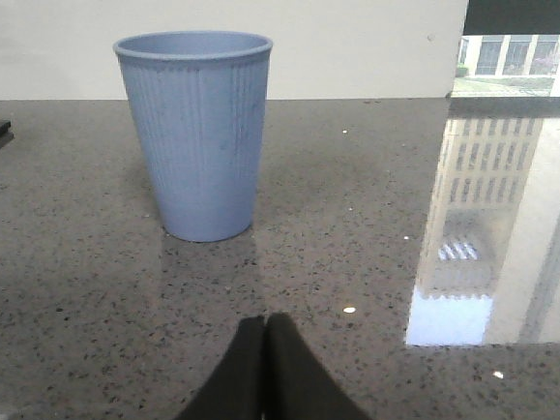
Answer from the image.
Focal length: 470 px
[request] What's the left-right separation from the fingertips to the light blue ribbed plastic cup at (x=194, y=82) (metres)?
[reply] Roughly 0.033 metres left.
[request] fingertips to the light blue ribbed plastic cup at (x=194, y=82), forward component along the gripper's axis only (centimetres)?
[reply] 13.1 centimetres ahead.
